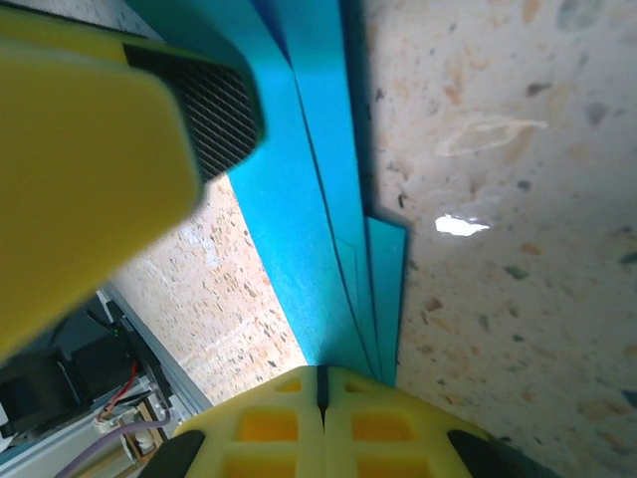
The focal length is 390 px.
For the point at column 229, row 380 and the point at column 296, row 265, how much farther from the camera is the first? Answer in a sentence. The point at column 229, row 380 sits 10.1 cm further back.
For the point at column 415, row 334 and the point at column 1, row 335, how much farther from the camera is the first? Answer in a sentence. The point at column 415, row 334 sits 3.5 cm further back.
For the point at column 246, row 224 and the point at column 391, row 243, how much farther from the camera is the first? Answer in a sentence. The point at column 246, row 224 sits 3.4 cm further back.
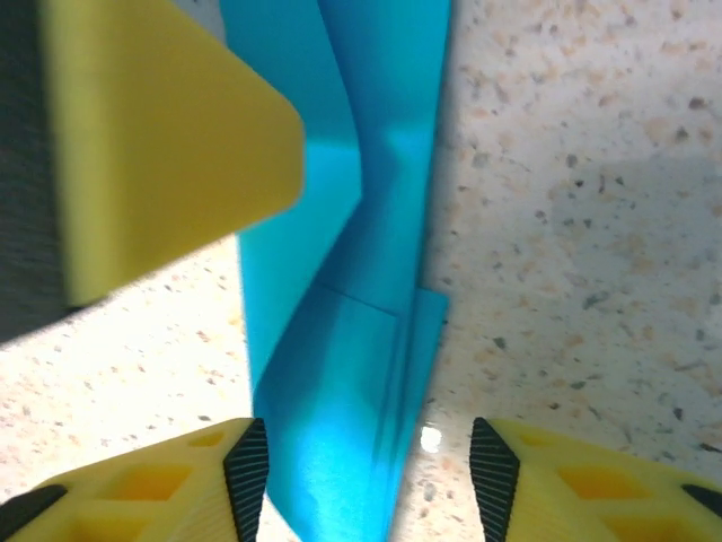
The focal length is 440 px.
For the point at column 407, row 427 and the point at column 616, row 78, how much farther from the camera is the first? Answer in a sentence. The point at column 407, row 427 sits 2.9 cm further back.
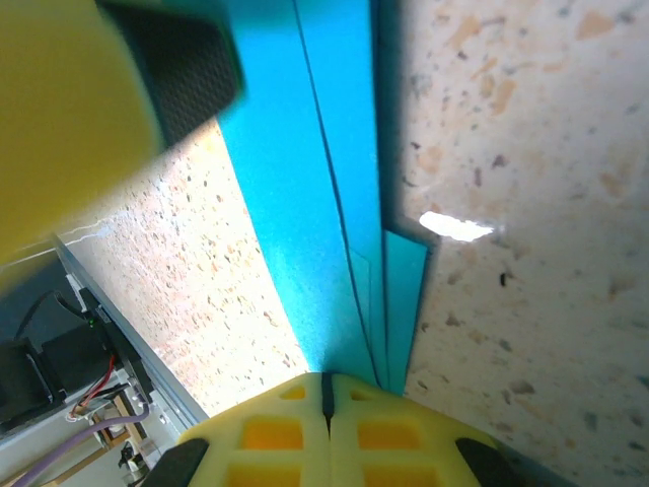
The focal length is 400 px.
For the point at column 236, row 328 and the point at column 323, row 175, how much farther from the camera is the first? Answer in a sentence. The point at column 236, row 328 sits 7.0 cm further back.
